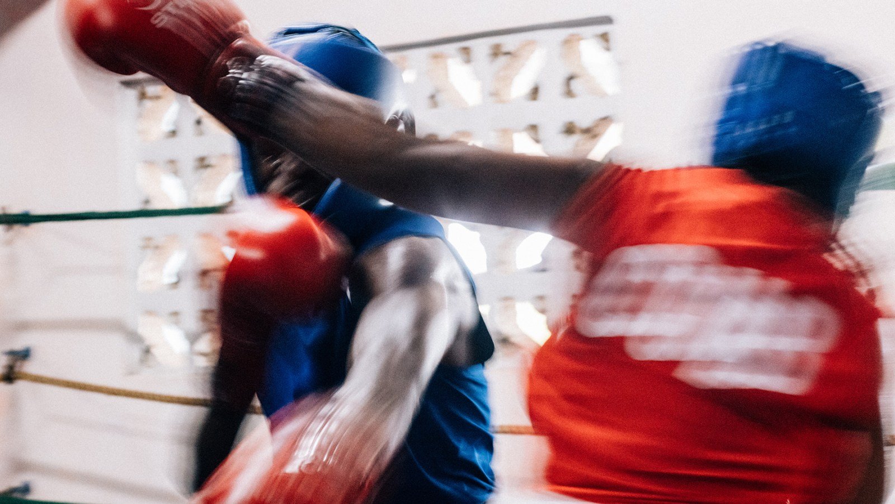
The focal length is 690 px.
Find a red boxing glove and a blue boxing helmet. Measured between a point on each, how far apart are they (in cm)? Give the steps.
Red boxing glove: at (286, 262), depth ≈ 109.0 cm
Blue boxing helmet: at (799, 125), depth ≈ 87.4 cm
Gap in the image plane ≈ 72.4 cm
Depth gap = 109.0 − 87.4 = 21.6 cm
Distance = √(gap in the image plane² + depth gap²) = √(72.4² + 21.6²) = 75.6 cm
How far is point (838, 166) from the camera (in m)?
0.871
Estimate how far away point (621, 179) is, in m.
0.810
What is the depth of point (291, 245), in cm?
109.4
